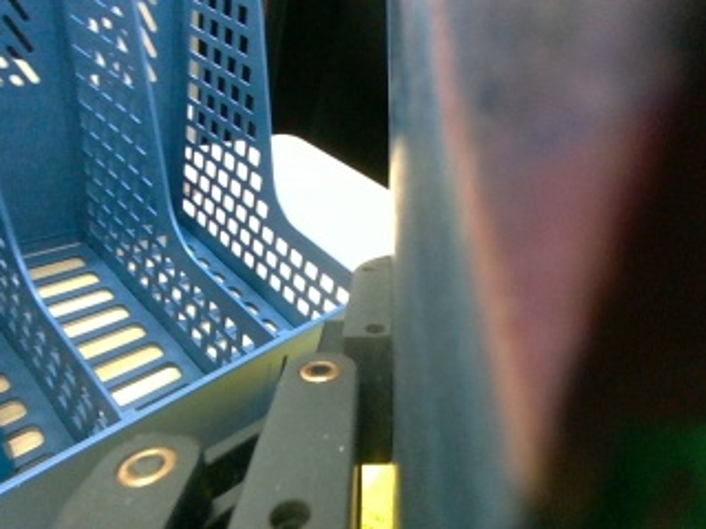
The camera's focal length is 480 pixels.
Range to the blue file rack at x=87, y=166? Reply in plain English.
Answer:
Depth: 14.7 inches.
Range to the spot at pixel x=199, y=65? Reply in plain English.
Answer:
Depth: 15.1 inches.
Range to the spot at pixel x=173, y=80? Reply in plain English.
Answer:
Depth: 15.9 inches.
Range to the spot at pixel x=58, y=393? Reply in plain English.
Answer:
Depth: 10.8 inches.
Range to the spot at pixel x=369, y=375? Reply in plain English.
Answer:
Depth: 3.3 inches.
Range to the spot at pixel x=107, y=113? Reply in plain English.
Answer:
Depth: 12.8 inches.
